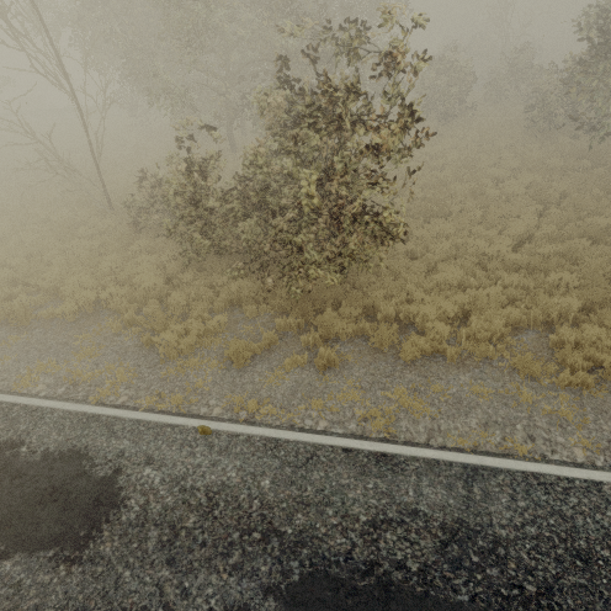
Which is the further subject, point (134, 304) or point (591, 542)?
point (134, 304)

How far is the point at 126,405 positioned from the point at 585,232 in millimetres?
12866

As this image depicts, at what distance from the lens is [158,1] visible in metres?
14.4

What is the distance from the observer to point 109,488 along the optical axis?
5942 millimetres

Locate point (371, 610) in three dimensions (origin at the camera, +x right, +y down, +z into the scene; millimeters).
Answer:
(744, 3496, 4583)

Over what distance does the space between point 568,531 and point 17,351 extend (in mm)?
11062

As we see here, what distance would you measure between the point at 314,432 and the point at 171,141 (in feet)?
77.7

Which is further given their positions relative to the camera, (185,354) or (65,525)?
(185,354)

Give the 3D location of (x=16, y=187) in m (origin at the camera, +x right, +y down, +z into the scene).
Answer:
(-14.33, -5.82, 18.80)

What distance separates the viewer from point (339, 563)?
16.4ft

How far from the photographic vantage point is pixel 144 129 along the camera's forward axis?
27.7m

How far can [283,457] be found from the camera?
6298 millimetres

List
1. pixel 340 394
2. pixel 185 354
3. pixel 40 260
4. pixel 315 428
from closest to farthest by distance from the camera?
pixel 315 428
pixel 340 394
pixel 185 354
pixel 40 260

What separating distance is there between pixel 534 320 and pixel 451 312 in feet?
6.13

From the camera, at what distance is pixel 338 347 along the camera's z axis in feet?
28.2

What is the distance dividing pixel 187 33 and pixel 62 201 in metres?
8.95

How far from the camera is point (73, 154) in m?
23.7

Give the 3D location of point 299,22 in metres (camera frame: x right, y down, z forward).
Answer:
(-0.26, -11.72, 16.28)

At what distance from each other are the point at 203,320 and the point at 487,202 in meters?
10.2

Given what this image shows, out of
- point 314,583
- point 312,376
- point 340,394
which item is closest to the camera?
point 314,583

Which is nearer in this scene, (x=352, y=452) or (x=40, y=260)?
(x=352, y=452)

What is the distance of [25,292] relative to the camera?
11.4 meters
